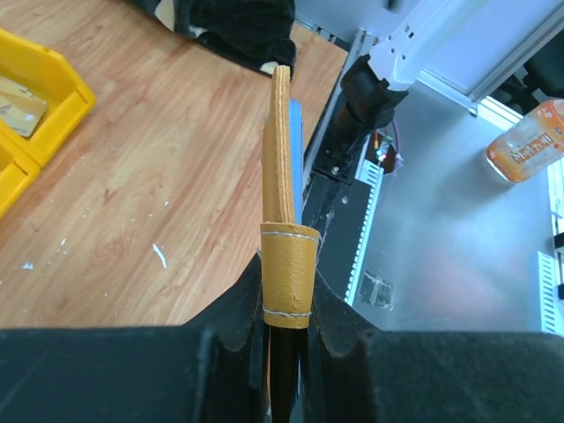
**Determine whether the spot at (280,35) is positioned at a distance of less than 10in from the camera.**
No.

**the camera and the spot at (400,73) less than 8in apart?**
No.

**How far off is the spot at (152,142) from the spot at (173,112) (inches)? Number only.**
2.5

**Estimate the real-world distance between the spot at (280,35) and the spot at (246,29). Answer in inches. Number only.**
2.5

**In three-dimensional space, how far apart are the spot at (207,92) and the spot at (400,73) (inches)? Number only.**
11.5

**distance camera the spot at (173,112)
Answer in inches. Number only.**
22.1

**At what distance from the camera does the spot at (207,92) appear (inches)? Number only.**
23.6

